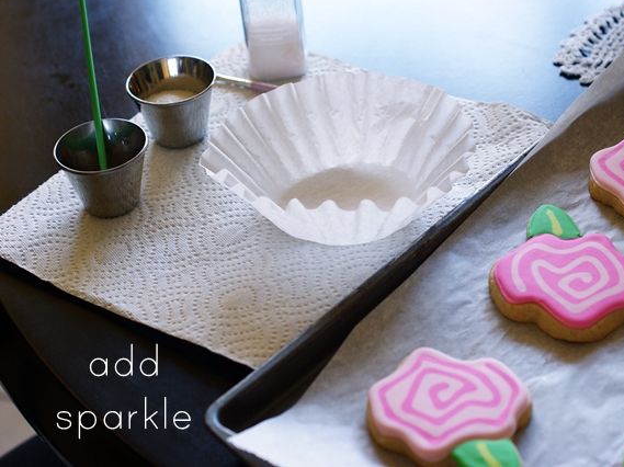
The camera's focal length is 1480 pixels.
- Confirm or deny: the small metal cup near (118, 160) is wider than 8.6 cm.
- nope
- What's the span of the white coffee filter near (343, 154) along its longest direction? Answer in a sentence.
- The actual length of the white coffee filter near (343, 154) is close to 16.0 cm.
- Which is the more faraway one, the pink rose cookie near (444, 405) or the green plastic straw? Answer in a sentence.
- Between the green plastic straw and the pink rose cookie near (444, 405), the one that lies farther from the camera is the green plastic straw.
